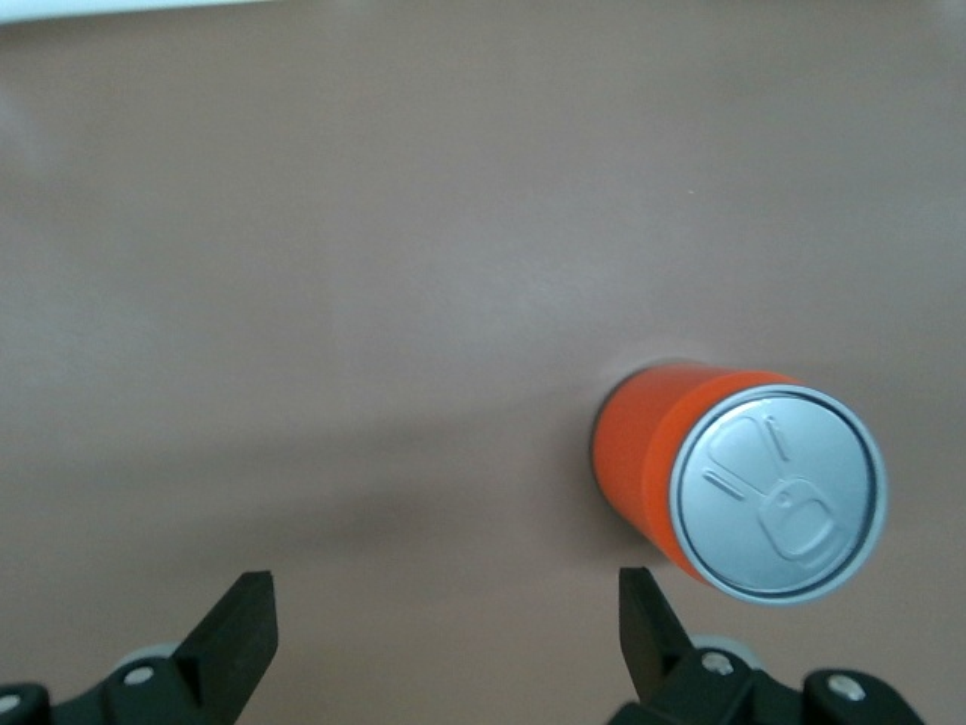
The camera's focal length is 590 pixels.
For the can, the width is one hundred sixty-four millimetres.
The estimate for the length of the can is two hundred fifty-eight millimetres.
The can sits four hundred thirty-three millimetres from the camera.
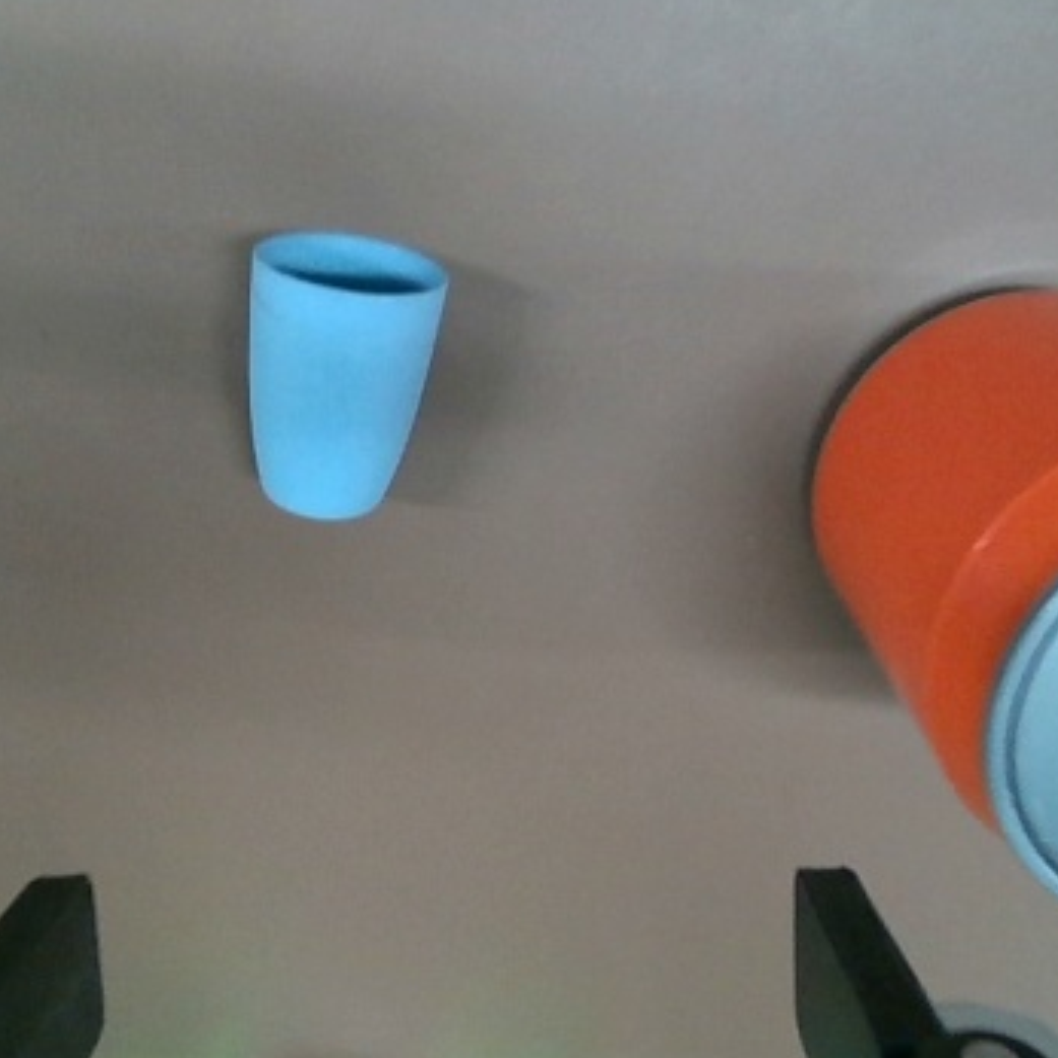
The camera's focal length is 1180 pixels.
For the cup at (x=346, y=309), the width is seventy millimetres.
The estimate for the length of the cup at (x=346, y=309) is one hundred twenty-one millimetres.
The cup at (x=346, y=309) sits four hundred fifty-two millimetres from the camera.
